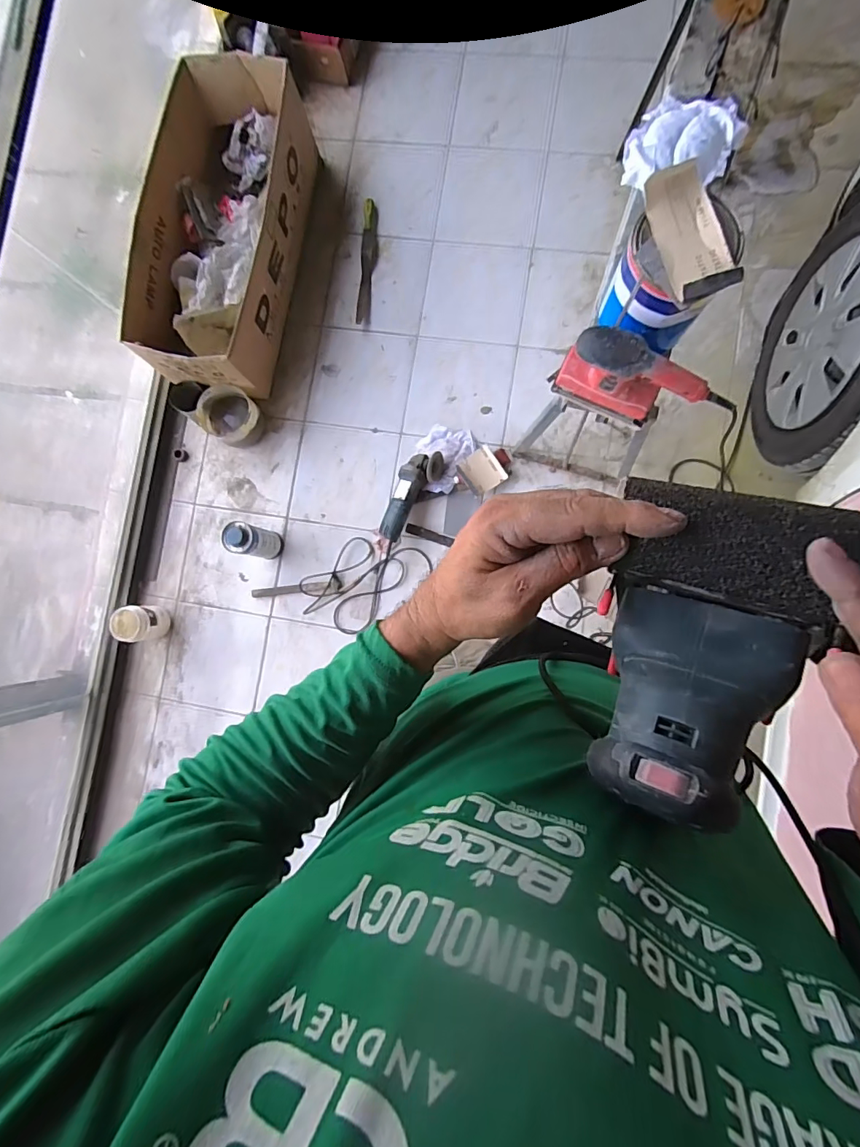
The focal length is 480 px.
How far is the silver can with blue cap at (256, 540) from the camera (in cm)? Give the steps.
Edges: (220, 535), (284, 547)
Physical size ≈ 19.1 cm
Size in the image = √((284 − 220)² + (547 − 535)²) = 65 px
Distance from the camera = focal length × physical size ÷ size in the image = 480 × 19.1 ÷ 65 = 141.0 cm
